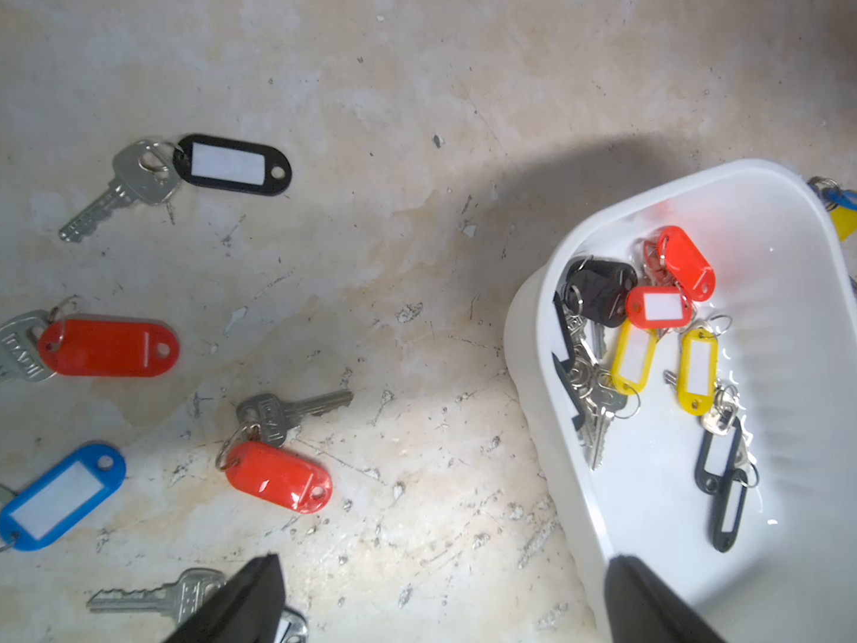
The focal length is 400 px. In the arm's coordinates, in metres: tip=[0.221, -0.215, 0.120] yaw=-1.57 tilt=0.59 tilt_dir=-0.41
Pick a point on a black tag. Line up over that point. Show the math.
Black tag: pixel (219, 163)
Where the gripper would land: (403, 471)
Offset right in the picture ≈ -0.084 m
Offset up in the picture ≈ 0.136 m
Picture right, in the arm's axes = (cos(yaw), sin(yaw)) = (cos(-1.57), sin(-1.57)) = (0.001, -1.000)
Picture up, in the arm's axes = (-sin(yaw), cos(yaw)) = (1.000, 0.001)
Move = offset right * picture right + offset up * picture up = -0.084 * (0.001, -1.000) + 0.136 * (1.000, 0.001) = (0.136, 0.084) m
New position = tip + move = (0.221, -0.215) + (0.136, 0.084) = (0.357, -0.131) m
Distance to move = sqrt(0.136^2 + 0.084^2) = 0.160 m
Lined up to begin with (within 0.02 m)? 0.160 >= 0.02, so no
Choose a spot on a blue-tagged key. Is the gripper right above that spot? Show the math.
Blue-tagged key: pixel (58, 501)
Where the gripper would land: (403, 471)
Offset right in the picture ≈ -0.142 m
Offset up in the picture ≈ -0.002 m
Picture right, in the arm's axes = (cos(yaw), sin(yaw)) = (cos(-1.57), sin(-1.57)) = (0.001, -1.000)
Picture up, in the arm's axes = (-sin(yaw), cos(yaw)) = (1.000, 0.001)
Move = offset right * picture right + offset up * picture up = -0.142 * (0.001, -1.000) + (-0.002) * (1.000, 0.001) = (-0.002, 0.142) m
New position = tip + move = (0.221, -0.215) + (-0.002, 0.142) = (0.219, -0.073) m
Distance to move = sqrt((-0.002)^2 + 0.142^2) = 0.142 m
Lined up (within 0.02 m)? 0.142 >= 0.02, so no
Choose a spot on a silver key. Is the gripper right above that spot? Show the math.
Silver key: pixel (141, 183)
Where the gripper would land: (403, 471)
Offset right in the picture ≈ -0.116 m
Offset up in the picture ≈ 0.125 m
Picture right, in the arm's axes = (cos(yaw), sin(yaw)) = (cos(-1.57), sin(-1.57)) = (0.001, -1.000)
Picture up, in the arm's axes = (-sin(yaw), cos(yaw)) = (1.000, 0.001)
Move = offset right * picture right + offset up * picture up = -0.116 * (0.001, -1.000) + 0.125 * (1.000, 0.001) = (0.125, 0.116) m
New position = tip + move = (0.221, -0.215) + (0.125, 0.116) = (0.346, -0.099) m
Distance to move = sqrt(0.125^2 + 0.116^2) = 0.171 m
Lined up (within 0.02 m)? 0.171 >= 0.02, so no
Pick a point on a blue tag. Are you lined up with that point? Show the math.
Blue tag: pixel (843, 197)
Where the gripper would land: (403, 471)
Offset right in the picture ≈ 0.302 m
Offset up in the picture ≈ 0.159 m
Picture right, in the arm's axes = (cos(yaw), sin(yaw)) = (cos(-1.57), sin(-1.57)) = (0.001, -1.000)
Picture up, in the arm's axes = (-sin(yaw), cos(yaw)) = (1.000, 0.001)
Move = offset right * picture right + offset up * picture up = 0.302 * (0.001, -1.000) + 0.159 * (1.000, 0.001) = (0.159, -0.302) m
New position = tip + move = (0.221, -0.215) + (0.159, -0.302) = (0.380, -0.517) m
Distance to move = sqrt(0.159^2 + (-0.302)^2) = 0.341 m
Lined up (within 0.02 m)? 0.341 >= 0.02, so no
